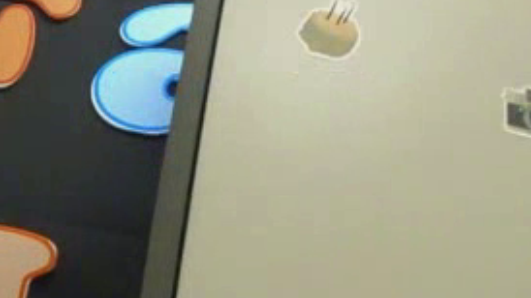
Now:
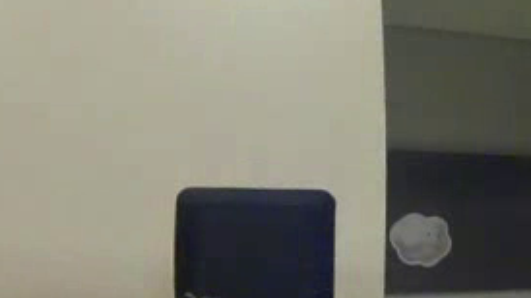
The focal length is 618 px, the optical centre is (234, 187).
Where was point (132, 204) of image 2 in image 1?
out of view
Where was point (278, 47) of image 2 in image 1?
out of view
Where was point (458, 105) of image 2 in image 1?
out of view
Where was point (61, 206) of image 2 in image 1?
out of view
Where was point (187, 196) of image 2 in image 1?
out of view
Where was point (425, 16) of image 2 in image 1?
out of view
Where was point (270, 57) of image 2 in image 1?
out of view
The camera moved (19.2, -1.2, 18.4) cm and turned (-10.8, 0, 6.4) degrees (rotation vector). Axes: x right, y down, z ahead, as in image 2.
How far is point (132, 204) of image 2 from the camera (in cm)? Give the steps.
In image 1: out of view, so can't triangulate
Estimated depth: about 14.7 cm
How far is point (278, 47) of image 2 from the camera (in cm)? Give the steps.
In image 1: out of view, so can't triangulate
Estimated depth: about 15.3 cm
